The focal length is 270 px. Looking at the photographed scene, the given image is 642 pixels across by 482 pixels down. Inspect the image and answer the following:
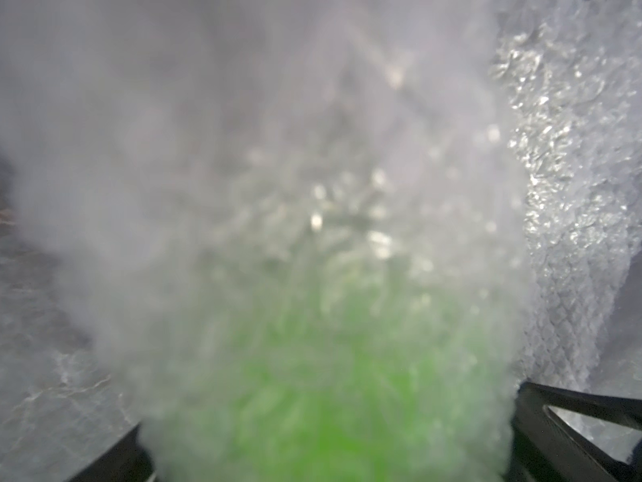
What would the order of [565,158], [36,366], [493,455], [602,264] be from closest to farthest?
[493,455] < [36,366] < [565,158] < [602,264]

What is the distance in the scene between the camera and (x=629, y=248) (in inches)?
6.01

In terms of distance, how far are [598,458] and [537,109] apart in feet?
0.581

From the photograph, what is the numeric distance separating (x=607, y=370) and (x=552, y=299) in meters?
0.095

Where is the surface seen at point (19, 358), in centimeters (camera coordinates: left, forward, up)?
(10.8, 10.2, -3.9)

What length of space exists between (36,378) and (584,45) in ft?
0.832

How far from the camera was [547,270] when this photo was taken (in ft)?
0.472

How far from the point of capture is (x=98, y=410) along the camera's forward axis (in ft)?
0.375

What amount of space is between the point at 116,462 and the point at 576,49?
204mm

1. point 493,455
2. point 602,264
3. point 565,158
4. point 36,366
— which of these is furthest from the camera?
point 602,264

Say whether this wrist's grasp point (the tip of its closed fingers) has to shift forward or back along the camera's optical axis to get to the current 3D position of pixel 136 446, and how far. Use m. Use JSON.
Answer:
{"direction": "back", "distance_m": 0.029}

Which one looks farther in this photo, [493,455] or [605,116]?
[605,116]

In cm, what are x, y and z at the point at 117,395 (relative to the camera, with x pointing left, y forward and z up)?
(8.2, 11.4, -5.9)

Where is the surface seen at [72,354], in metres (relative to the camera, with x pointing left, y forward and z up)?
(0.093, 0.106, -0.040)

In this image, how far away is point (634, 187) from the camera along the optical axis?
0.140m

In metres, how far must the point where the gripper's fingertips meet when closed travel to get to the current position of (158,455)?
0.052

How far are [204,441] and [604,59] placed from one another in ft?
0.668

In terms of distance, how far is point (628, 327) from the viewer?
0.175 m

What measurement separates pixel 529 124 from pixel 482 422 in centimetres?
11.4

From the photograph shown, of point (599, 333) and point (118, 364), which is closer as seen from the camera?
point (118, 364)

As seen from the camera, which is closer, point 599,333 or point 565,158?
point 565,158

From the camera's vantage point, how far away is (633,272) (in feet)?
0.523

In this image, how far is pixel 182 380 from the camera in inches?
3.52

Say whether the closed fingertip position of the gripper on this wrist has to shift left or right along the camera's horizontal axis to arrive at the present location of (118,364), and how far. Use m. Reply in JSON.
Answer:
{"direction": "left", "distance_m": 0.083}

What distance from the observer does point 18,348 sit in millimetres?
101

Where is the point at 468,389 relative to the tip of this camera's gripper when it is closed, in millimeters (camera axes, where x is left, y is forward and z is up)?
(-53, 7, -4)

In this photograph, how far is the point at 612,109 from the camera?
12.3 centimetres
